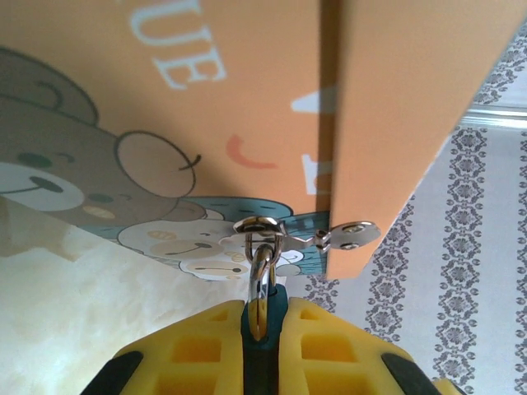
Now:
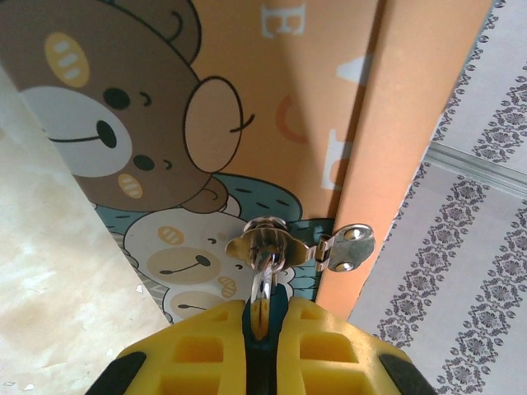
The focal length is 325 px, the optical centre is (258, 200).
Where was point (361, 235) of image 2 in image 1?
moved
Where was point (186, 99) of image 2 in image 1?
moved
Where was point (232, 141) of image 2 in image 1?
moved
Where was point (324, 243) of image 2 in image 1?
moved
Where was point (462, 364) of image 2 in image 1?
[454, 294]
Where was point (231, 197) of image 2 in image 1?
moved
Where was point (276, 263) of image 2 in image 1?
moved
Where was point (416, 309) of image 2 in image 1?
[398, 260]
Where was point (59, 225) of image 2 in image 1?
out of view
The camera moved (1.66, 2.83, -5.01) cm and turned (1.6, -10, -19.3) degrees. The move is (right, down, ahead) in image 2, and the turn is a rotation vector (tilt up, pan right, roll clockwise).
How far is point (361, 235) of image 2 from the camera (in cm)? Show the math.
In image 1: it moved, so can't triangulate
Estimated depth ≈ 7.8 cm
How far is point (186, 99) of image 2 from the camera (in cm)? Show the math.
In image 1: it moved, so can't triangulate
Estimated depth ≈ 5.8 cm
